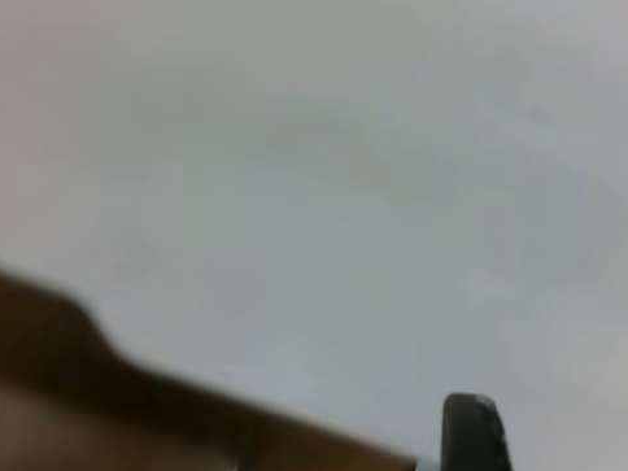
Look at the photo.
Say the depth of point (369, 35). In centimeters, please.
Around 53.5 cm.

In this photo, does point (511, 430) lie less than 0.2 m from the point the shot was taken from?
No.

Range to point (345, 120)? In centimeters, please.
Around 51.7 cm.

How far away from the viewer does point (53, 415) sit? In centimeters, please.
Around 136.5 cm.

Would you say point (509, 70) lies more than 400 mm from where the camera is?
Yes.

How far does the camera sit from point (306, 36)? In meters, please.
Around 0.535 m.

